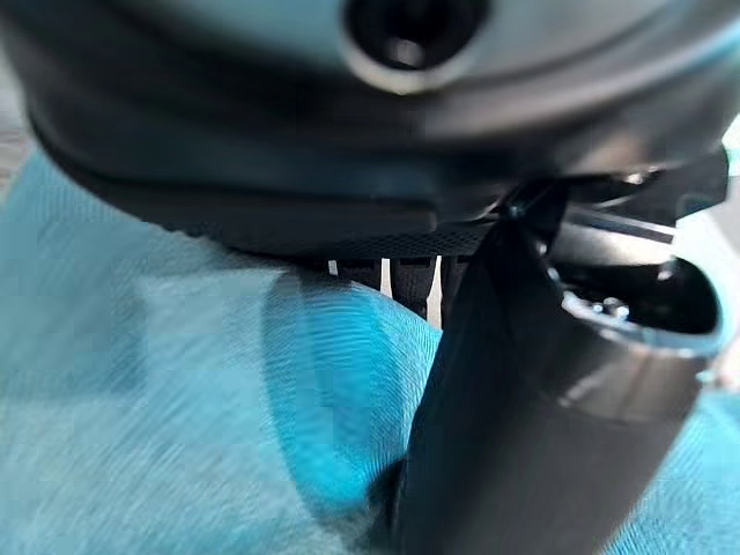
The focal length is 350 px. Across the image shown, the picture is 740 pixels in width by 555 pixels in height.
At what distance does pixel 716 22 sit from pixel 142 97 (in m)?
0.072

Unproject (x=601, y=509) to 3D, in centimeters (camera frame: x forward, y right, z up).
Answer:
(6.5, 4.0, -4.0)

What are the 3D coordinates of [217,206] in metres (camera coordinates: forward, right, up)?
(0.063, -0.030, 0.015)

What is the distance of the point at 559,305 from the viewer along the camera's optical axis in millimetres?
54

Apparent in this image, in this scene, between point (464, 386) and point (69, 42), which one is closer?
point (69, 42)

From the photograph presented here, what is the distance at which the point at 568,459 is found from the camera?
0.198ft

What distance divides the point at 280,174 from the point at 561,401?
58 mm

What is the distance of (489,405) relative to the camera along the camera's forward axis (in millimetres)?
64

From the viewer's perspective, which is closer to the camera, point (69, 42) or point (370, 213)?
point (69, 42)

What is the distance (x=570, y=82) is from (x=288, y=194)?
0.045m

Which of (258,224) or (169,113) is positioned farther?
(258,224)

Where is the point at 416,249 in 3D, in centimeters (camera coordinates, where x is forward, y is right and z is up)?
(8.6, 0.7, 1.0)

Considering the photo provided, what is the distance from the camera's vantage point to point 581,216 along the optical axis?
2.37 inches

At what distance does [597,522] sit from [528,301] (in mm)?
46

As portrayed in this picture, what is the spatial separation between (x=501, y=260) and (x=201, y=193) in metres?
0.054

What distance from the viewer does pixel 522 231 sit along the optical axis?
0.210ft

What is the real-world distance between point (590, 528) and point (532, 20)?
8.5 cm

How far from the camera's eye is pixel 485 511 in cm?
7.0

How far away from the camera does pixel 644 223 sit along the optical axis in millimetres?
61

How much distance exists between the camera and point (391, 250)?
87 millimetres

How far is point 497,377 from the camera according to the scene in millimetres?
62
